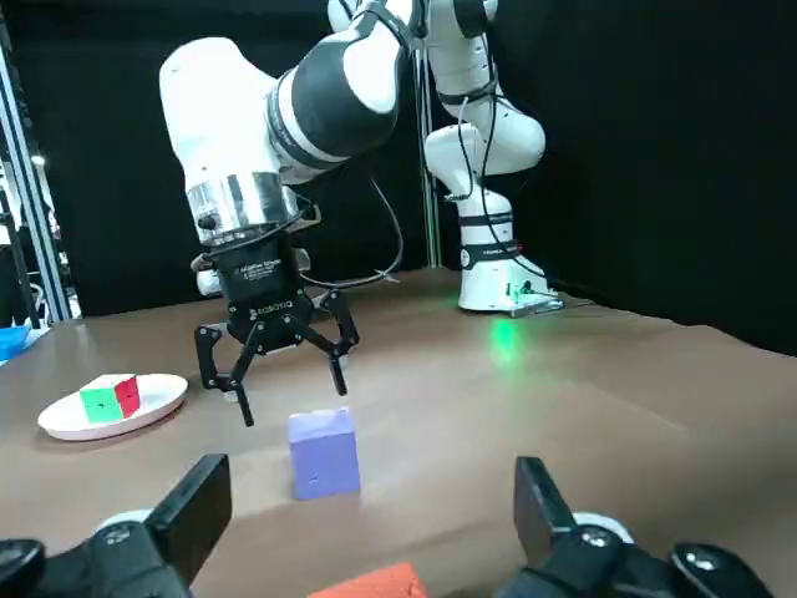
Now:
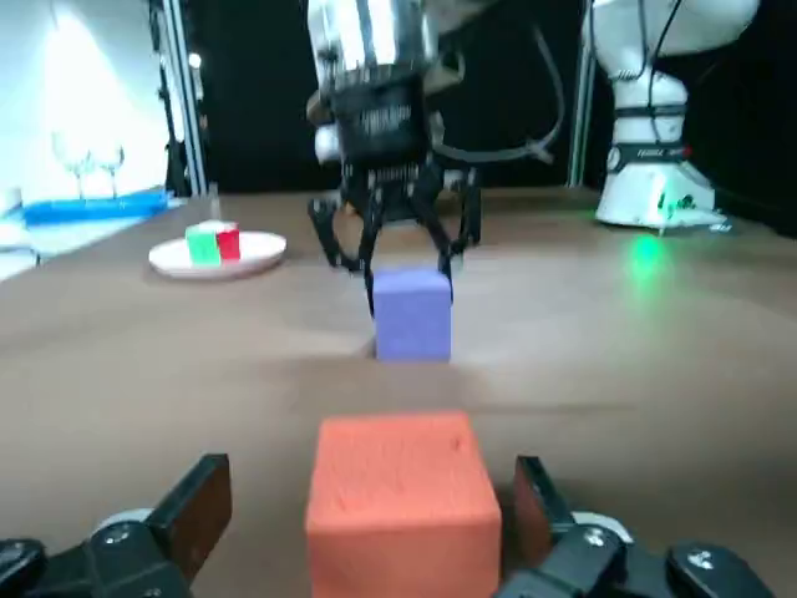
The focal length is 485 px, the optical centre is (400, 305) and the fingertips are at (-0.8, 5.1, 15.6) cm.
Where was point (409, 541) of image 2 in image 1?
out of view
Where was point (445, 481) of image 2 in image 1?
out of view
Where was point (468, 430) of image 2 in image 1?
[414, 574]
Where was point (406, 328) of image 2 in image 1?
[321, 470]
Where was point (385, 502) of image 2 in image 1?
out of view
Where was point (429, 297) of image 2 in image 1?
[336, 441]
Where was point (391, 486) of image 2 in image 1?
out of view
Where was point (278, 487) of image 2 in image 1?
out of view
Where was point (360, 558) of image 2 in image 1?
out of view
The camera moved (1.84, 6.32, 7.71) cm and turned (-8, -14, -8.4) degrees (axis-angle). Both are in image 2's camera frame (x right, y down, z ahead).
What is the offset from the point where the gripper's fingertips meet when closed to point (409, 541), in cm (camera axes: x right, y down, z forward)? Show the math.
In image 1: out of view, so can't triangulate
Depth by eye ~ 15.2 cm
Right of the camera = (x - centre x) * depth / focal length = (409 - 400) * 15.2 / 485 = 0.3 cm
Down from the camera = (y - centre y) * depth / focal length = (541 - 305) * 15.2 / 485 = 7.4 cm
Offset = (right, down, depth) - fingertips = (0.3, 7.4, 15.2) - (-0.8, 5.1, 15.6) = (1.1, 2.3, -0.4) cm
Between the fingers? no
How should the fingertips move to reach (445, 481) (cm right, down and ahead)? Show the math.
In image 1: out of view, so can't triangulate
Depth by eye ~ 16.5 cm
Right of the camera = (x - centre x) * depth / focal length = (445 - 400) * 16.5 / 485 = 1.5 cm
Down from the camera = (y - centre y) * depth / focal length = (481 - 305) * 16.5 / 485 = 6.0 cm
Offset = (right, down, depth) - fingertips = (1.5, 6.0, 16.5) - (-0.8, 5.1, 15.6) = (2.3, 0.9, 0.9) cm
Between the fingers? maybe
